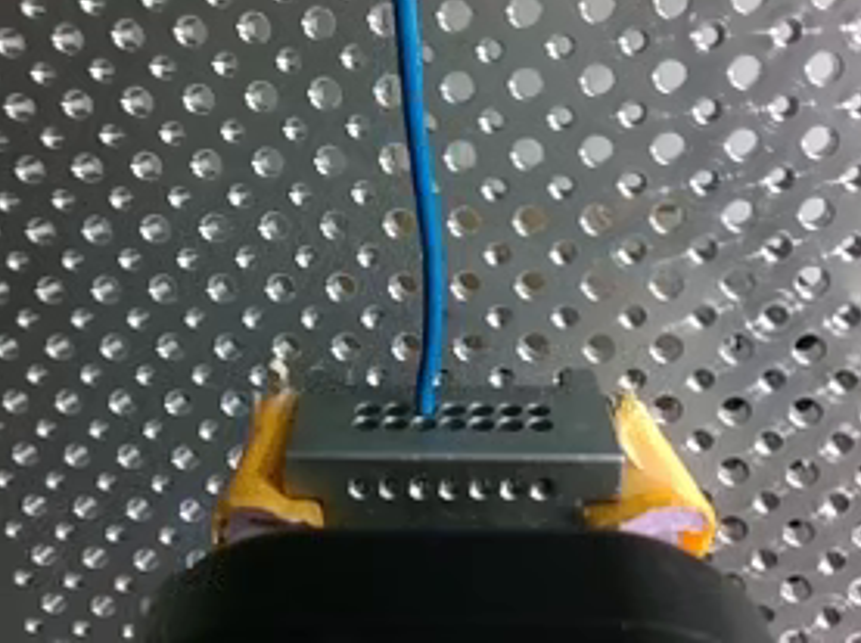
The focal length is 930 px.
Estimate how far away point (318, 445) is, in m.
0.115
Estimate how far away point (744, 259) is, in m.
0.272
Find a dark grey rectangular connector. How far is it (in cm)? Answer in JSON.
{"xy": [501, 464], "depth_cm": 11.1}
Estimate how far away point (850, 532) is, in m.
0.289
